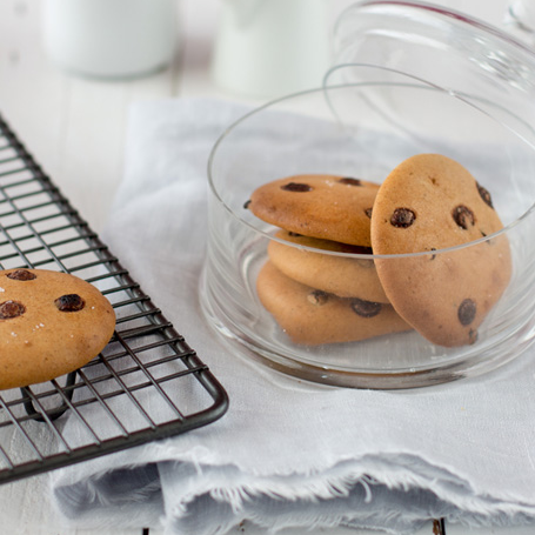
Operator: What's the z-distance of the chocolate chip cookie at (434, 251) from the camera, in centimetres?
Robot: It's roughly 53.3 centimetres from the lens.
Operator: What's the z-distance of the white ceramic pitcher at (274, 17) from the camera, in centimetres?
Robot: It's roughly 77.8 centimetres from the lens.
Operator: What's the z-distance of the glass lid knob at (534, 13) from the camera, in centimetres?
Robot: It's roughly 61.8 centimetres from the lens.
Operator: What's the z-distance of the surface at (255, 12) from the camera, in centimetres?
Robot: It's roughly 77.8 centimetres from the lens.
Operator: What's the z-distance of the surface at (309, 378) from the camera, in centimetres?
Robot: It's roughly 56.1 centimetres from the lens.
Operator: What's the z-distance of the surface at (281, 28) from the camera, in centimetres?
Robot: It's roughly 78.3 centimetres from the lens.
